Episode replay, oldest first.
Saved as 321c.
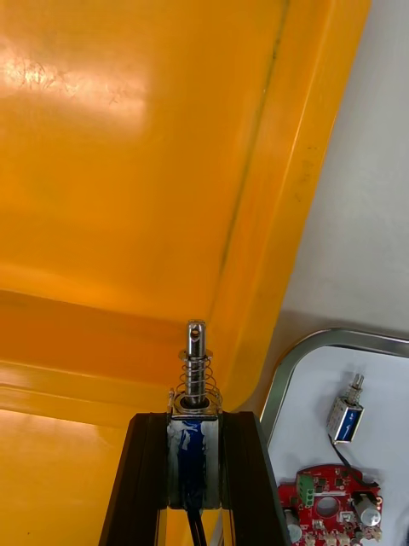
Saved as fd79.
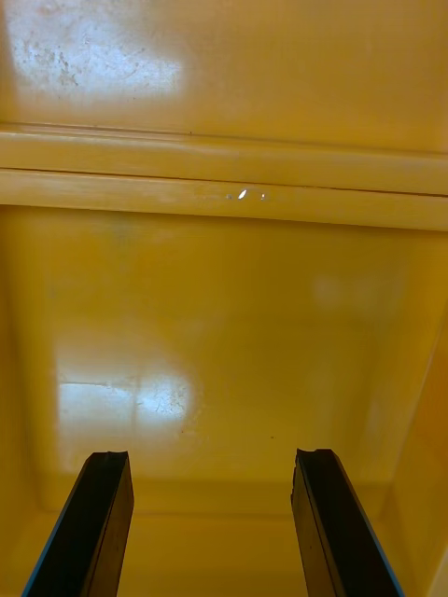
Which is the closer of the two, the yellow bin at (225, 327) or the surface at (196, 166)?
the surface at (196, 166)

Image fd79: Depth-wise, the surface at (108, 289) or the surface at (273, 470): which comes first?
the surface at (108, 289)

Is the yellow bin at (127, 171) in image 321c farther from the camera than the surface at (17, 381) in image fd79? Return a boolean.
false

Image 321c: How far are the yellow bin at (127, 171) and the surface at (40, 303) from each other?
0.104 meters

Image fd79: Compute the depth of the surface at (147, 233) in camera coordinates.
0.231 meters

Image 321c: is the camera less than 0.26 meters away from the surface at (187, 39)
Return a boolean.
true

